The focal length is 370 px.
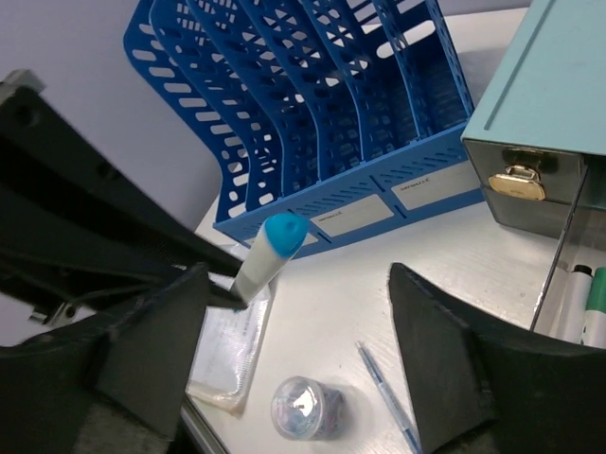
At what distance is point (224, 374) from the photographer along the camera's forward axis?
1.647 feet

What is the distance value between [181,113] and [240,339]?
0.310 meters

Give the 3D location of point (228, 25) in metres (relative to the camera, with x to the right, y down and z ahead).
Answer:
(-0.107, -0.262, 0.482)

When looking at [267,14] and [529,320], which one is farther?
[267,14]

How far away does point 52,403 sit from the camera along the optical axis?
0.198 ft

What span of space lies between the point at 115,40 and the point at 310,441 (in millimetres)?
635

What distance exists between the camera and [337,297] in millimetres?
464

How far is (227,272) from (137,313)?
0.085 meters

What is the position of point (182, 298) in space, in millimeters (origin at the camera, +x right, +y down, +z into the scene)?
(-41, 23, 117)

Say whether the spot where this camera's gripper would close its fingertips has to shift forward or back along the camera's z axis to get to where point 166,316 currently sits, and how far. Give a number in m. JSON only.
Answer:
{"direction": "back", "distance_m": 0.044}

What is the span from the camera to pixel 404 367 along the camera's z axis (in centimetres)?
12.3

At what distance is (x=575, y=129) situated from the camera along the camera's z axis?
9.29 inches

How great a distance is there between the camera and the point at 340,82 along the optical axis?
22.62 inches

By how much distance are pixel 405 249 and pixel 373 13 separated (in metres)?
0.311

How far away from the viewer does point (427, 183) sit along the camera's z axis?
0.384 m

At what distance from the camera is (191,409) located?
20.27 inches

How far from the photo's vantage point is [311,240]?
483 mm

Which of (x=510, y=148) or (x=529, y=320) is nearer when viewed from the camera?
(x=510, y=148)

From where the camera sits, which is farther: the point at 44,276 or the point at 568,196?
the point at 568,196

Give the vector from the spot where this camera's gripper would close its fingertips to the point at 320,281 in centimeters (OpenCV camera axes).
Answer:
(1.8, 5.5, 34.1)

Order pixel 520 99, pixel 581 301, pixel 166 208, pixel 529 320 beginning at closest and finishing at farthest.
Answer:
pixel 581 301, pixel 520 99, pixel 529 320, pixel 166 208

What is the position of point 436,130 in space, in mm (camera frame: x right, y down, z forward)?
(161, -121, 477)

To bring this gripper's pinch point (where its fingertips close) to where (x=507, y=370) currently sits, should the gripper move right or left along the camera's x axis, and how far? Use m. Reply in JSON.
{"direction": "right", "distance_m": 0.036}

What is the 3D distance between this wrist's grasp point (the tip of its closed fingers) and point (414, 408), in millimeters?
64

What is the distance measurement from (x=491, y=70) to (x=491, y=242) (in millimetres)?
246

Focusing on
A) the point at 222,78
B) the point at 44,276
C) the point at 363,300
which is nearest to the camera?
the point at 44,276

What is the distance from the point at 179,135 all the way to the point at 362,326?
1.605ft
